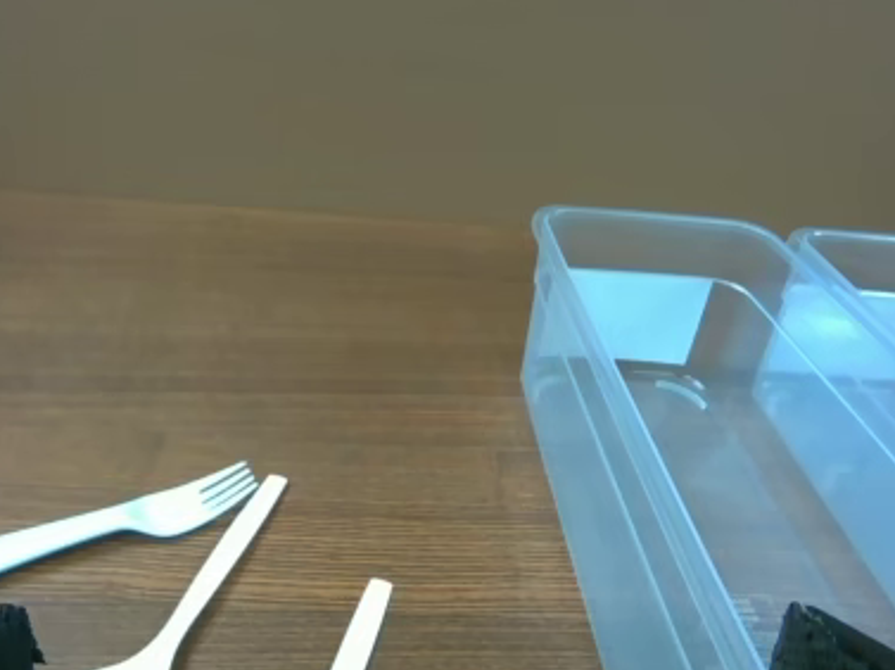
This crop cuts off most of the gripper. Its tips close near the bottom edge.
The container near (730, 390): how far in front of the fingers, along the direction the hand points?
32.6 centimetres.
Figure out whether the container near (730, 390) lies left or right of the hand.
Right.
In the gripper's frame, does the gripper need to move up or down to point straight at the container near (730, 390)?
Down.
